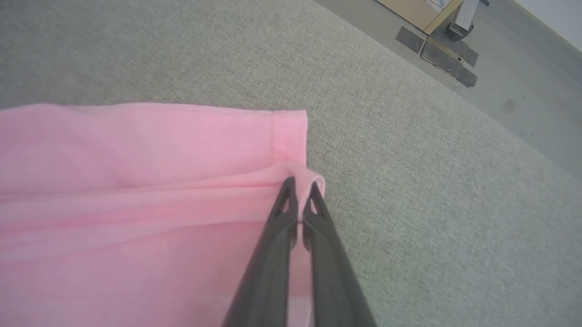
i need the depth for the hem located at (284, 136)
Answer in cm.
about 12.5 centimeters

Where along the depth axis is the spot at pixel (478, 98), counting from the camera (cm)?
about 55.4 centimeters

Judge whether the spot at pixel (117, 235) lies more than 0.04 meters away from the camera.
yes

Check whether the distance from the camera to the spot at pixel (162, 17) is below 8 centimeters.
no

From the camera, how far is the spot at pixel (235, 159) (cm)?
about 12.3 centimeters

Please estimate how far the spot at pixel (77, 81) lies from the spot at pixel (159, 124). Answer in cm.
about 4.9 centimeters

